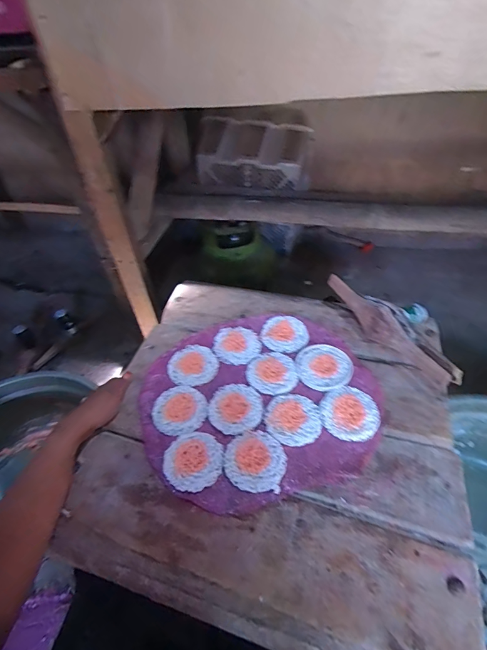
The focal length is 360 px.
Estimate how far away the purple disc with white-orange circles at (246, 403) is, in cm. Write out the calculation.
Edges: (139, 414), (382, 414)
True size ≈ 37.2 cm
Apparent size = 382 - 139 = 243 px
Depth = focal length · true size / apparent size = 360 · 37.2 / 243 = 55.1 cm
